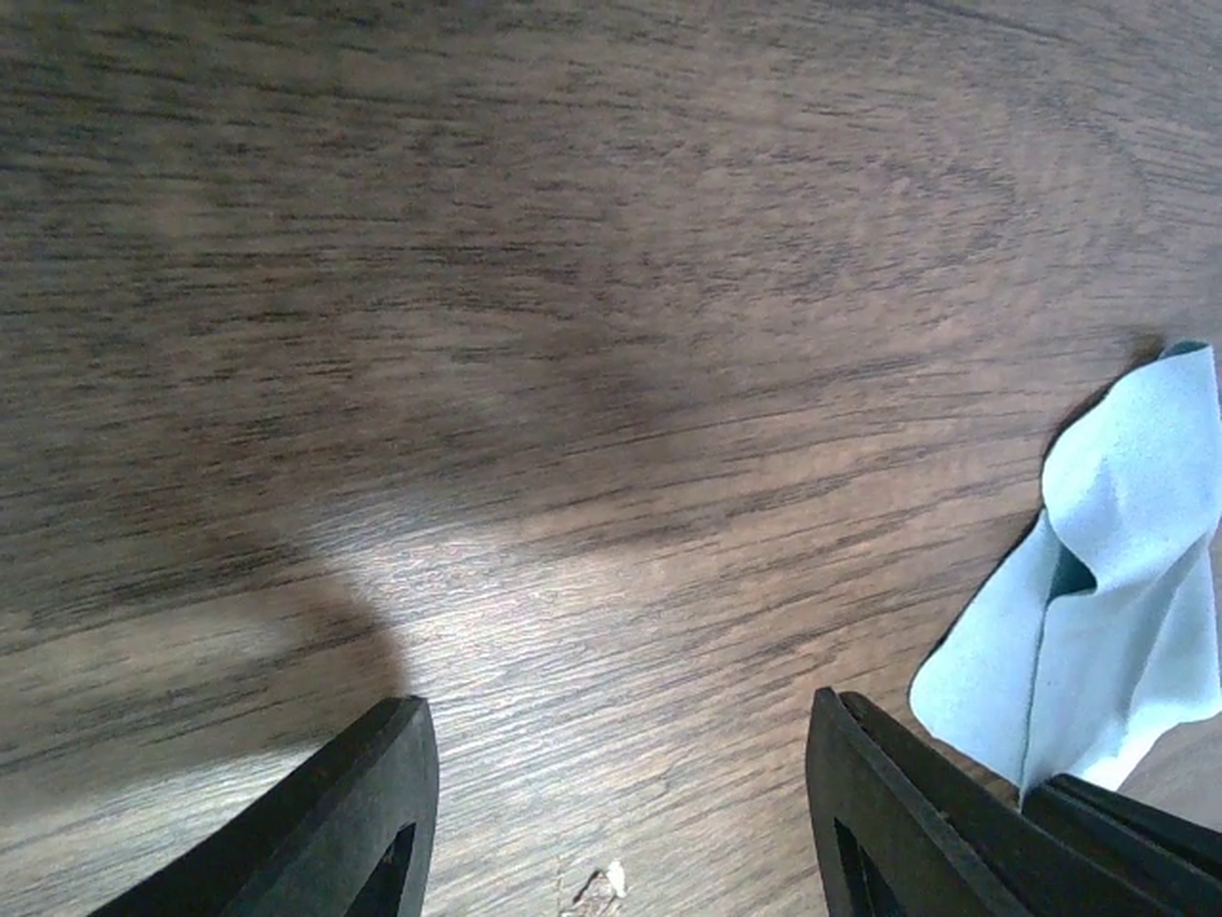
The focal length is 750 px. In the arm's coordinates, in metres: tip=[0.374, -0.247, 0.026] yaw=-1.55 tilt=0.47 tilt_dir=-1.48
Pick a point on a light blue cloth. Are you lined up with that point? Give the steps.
Light blue cloth: pixel (1079, 654)
Spot straight below the gripper: (567, 660)
Offset right in the image ≈ 0.136 m
Offset up in the image ≈ -0.047 m
Image right, in the arm's axes = (cos(yaw), sin(yaw)) = (cos(-1.55), sin(-1.55)) = (0.021, -1.000)
Image up, in the arm's axes = (-sin(yaw), cos(yaw)) = (1.000, 0.021)
Move = offset right × image right + offset up × image up = 0.136 × (0.021, -1.000) + (-0.047) × (1.000, 0.021) = (-0.044, -0.137) m
New position = tip + move = (0.374, -0.247) + (-0.044, -0.137) = (0.330, -0.384) m
Distance to move = √((-0.044)² + (-0.137)²) = 0.144 m
Lined up (within 0.02 m)? 0.144 ≥ 0.02, so no
